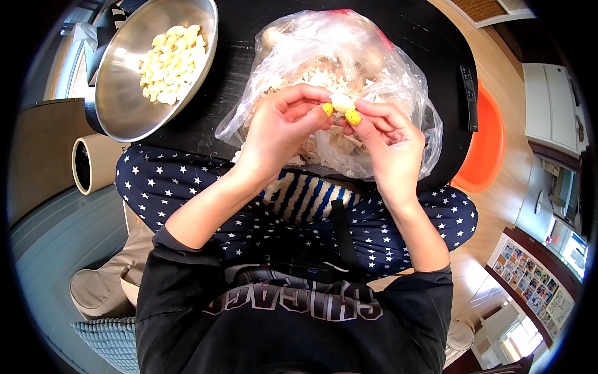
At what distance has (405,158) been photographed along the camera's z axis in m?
0.163

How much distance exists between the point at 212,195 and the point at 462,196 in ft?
1.397

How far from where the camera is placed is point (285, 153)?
16.9 cm

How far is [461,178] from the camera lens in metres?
0.453

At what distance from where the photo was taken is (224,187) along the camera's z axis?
183 mm

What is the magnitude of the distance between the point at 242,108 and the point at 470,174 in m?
0.721

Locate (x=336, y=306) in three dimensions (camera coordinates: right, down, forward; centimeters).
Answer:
(4.7, 15.3, 22.6)

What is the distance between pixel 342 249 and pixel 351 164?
7.70 inches

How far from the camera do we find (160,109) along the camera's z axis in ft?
0.795

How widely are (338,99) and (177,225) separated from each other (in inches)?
9.69

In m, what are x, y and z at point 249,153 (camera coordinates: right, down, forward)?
(-0.048, -0.038, 0.172)

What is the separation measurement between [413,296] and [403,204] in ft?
0.534

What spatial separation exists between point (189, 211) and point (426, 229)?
30.4 cm

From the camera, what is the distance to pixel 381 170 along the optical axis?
17.1cm

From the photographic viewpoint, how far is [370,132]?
0.533 feet

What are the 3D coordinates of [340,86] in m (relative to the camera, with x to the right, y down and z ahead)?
(0.050, -0.138, 0.215)

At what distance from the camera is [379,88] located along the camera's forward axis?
19.6 cm

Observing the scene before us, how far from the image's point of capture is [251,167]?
0.169m
